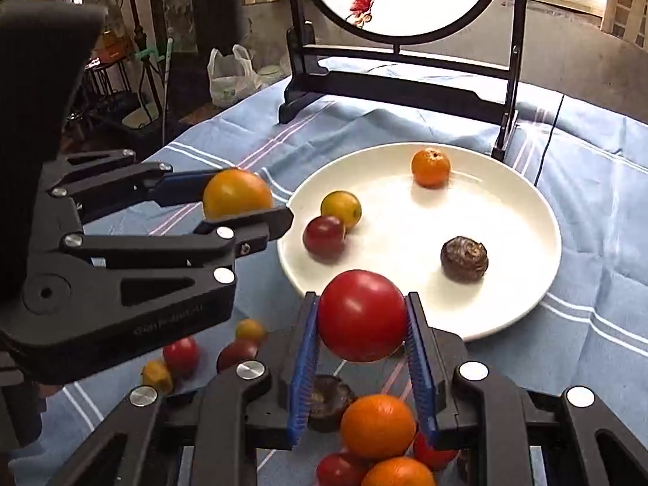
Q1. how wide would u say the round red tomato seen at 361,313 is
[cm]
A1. 2.8 centimeters

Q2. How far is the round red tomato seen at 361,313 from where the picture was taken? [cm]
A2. 10.4 centimeters

